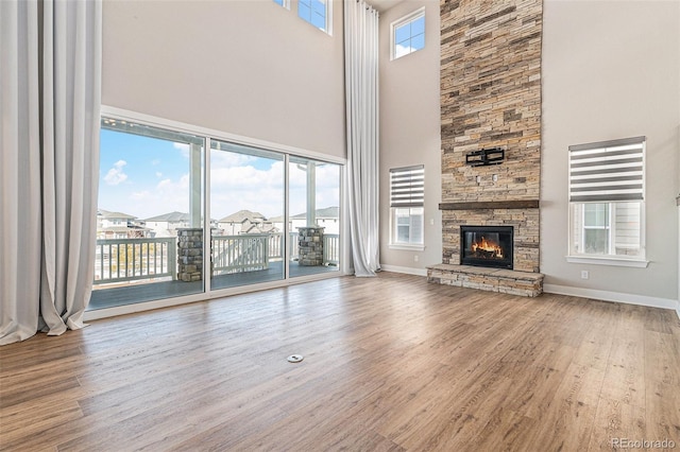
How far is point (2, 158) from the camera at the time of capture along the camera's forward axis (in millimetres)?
3092

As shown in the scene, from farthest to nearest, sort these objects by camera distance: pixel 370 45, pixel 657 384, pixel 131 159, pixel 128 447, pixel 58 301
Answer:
pixel 370 45
pixel 131 159
pixel 58 301
pixel 657 384
pixel 128 447

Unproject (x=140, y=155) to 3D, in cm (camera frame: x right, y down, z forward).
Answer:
(-245, -87, 417)

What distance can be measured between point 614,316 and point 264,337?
4025 mm

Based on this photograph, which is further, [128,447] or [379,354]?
[379,354]

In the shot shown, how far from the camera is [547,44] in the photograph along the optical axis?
5340mm

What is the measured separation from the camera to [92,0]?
3.58m

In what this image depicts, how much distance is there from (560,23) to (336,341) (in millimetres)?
5791

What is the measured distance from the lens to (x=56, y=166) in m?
3.36

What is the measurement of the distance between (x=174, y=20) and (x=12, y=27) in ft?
5.58

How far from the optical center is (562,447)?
1.68 metres

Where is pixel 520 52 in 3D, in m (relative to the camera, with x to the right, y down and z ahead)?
(2.96, -2.86, 5.58)

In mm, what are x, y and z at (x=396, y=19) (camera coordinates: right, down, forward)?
(1213, -4411, 7242)

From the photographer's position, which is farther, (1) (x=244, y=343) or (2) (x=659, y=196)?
(2) (x=659, y=196)

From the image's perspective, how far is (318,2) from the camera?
6.43 metres

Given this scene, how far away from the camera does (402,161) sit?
713 cm

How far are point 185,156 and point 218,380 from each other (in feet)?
10.6

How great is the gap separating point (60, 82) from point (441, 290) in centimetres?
545

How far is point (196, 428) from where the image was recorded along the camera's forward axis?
1.81 m

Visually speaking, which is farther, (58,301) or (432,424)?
(58,301)

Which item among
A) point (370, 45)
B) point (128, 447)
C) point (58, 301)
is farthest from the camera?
point (370, 45)

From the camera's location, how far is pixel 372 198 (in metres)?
7.20

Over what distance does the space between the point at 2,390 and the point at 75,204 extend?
1.88m
